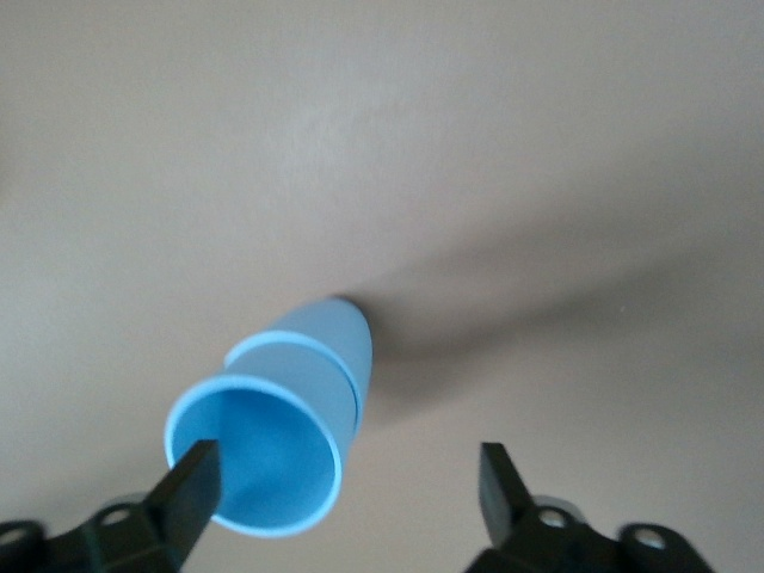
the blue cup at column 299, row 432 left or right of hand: left
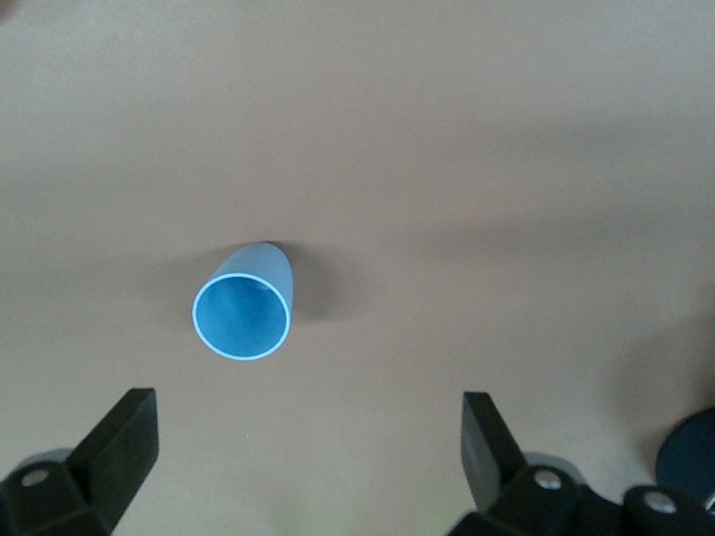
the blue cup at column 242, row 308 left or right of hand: left
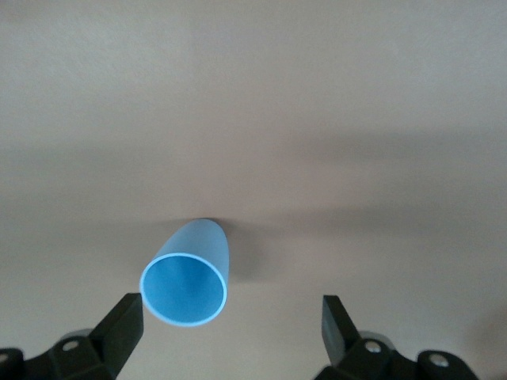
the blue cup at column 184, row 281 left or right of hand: left
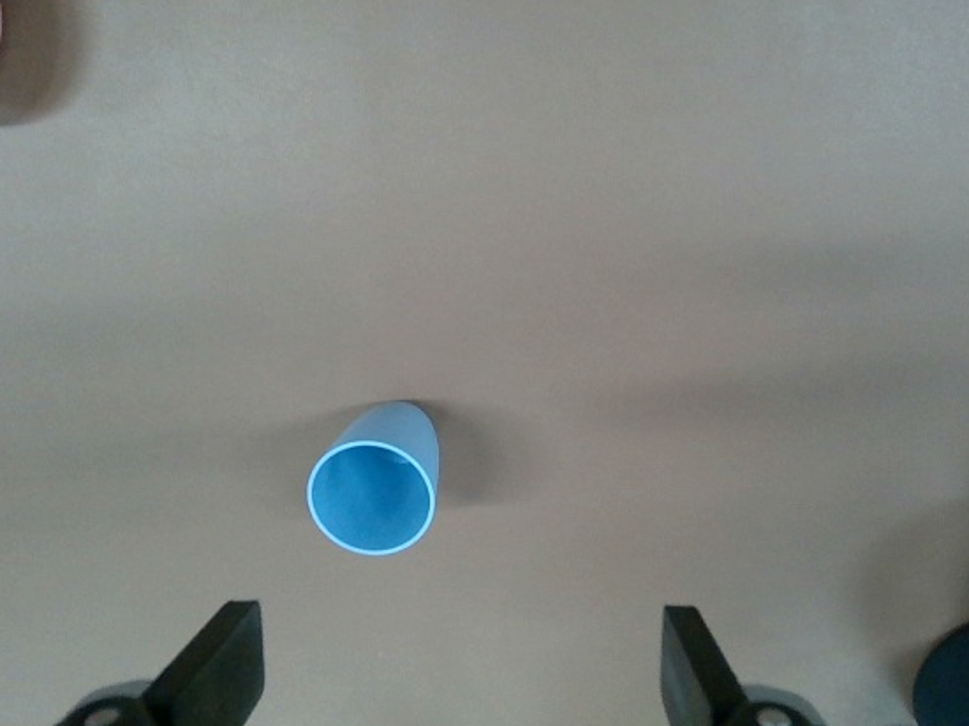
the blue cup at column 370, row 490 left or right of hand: left
